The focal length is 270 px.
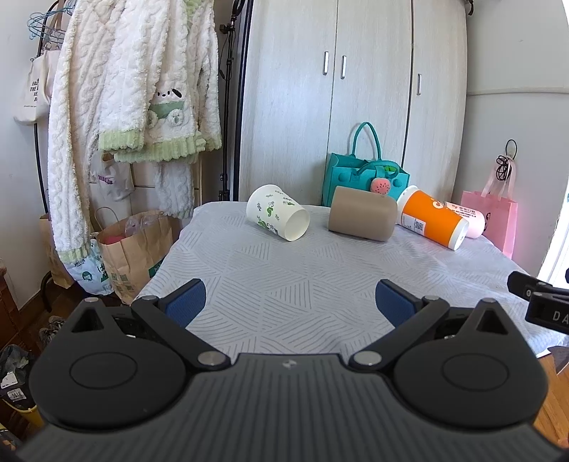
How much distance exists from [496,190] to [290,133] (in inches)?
34.12

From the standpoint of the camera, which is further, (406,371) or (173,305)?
(173,305)

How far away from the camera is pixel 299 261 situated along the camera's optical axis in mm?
338

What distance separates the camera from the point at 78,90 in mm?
537

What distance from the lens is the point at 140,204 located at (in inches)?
45.30

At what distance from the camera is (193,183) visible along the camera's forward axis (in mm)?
1089

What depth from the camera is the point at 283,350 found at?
0.650 feet

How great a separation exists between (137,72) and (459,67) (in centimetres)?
132.0

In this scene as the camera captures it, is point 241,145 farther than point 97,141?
Yes

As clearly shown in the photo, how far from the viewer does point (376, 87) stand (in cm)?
94.0

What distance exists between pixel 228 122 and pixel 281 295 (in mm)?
1053

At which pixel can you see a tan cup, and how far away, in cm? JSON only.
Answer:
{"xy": [361, 219], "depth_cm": 39.6}

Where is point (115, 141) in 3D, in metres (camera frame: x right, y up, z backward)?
(-0.388, 0.177, -0.487)

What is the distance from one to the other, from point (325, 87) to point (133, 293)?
1081 millimetres

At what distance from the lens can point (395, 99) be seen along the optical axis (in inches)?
38.00

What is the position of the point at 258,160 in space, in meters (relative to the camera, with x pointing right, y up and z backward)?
(-0.111, 0.227, -1.002)

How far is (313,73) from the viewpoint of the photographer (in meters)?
0.901

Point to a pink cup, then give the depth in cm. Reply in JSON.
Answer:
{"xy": [474, 224], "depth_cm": 44.3}

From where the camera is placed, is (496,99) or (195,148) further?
(496,99)

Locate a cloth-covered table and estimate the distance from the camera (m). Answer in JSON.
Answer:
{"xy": [319, 284], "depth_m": 0.293}

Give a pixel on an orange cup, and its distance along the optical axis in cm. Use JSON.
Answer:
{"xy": [431, 224], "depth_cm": 41.8}

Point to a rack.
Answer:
(41,160)
